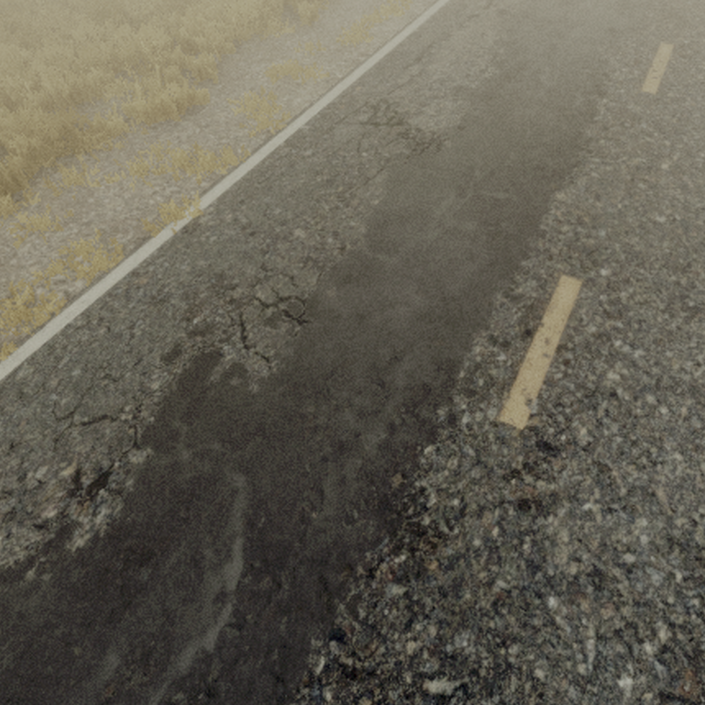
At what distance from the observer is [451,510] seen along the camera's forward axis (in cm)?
327

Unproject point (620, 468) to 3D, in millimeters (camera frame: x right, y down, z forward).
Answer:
(1713, 723, 3312)

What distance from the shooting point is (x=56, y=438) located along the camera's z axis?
12.8 ft

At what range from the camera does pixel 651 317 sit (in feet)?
12.9

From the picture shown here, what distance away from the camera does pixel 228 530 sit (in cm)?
337

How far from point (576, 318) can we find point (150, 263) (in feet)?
12.3

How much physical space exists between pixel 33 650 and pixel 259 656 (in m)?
1.21

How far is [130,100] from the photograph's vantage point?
6.51m

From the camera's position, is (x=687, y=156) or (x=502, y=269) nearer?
(x=502, y=269)

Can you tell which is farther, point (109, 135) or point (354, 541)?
point (109, 135)

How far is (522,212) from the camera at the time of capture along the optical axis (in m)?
4.74

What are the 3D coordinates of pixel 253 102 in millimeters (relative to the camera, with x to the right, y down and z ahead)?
(-1271, -3242, 6556)

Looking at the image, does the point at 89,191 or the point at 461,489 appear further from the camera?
the point at 89,191

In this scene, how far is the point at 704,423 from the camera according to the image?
3419mm

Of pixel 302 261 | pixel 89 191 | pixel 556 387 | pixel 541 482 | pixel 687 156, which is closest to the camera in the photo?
pixel 541 482

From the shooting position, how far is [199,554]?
3311 mm

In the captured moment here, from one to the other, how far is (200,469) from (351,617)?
132 cm

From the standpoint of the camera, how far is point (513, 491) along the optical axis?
3.30 meters

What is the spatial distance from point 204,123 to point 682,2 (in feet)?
24.9

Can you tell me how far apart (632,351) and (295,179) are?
3.64 m

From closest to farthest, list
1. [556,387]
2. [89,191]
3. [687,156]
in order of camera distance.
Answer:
1. [556,387]
2. [687,156]
3. [89,191]

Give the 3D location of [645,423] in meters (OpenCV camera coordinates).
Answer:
(1.98, 0.47, 3.46)

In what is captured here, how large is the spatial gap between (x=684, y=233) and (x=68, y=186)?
6.39 meters
